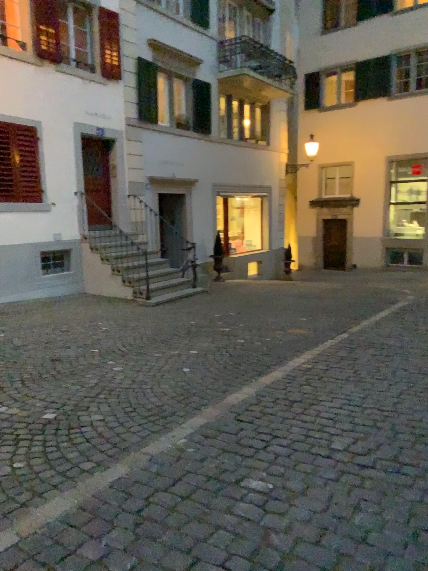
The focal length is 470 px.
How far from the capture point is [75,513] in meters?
2.37

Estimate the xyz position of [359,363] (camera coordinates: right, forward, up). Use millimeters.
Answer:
(1546, 4980, -894)

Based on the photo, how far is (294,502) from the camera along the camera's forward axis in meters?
2.44

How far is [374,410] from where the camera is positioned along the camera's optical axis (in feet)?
12.1

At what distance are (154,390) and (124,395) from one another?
274 mm

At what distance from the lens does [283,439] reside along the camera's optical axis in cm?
321

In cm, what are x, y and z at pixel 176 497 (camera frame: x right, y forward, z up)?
(-20, 250, -116)

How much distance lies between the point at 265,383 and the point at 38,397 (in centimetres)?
203

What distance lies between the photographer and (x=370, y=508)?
7.80ft

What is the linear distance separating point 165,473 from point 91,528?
0.60m

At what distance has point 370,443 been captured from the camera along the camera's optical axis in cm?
311

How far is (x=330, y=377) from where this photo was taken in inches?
180

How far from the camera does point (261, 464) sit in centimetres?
286

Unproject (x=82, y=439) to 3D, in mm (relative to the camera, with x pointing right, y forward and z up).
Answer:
(-891, 3205, -1092)

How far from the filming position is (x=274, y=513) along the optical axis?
2350mm
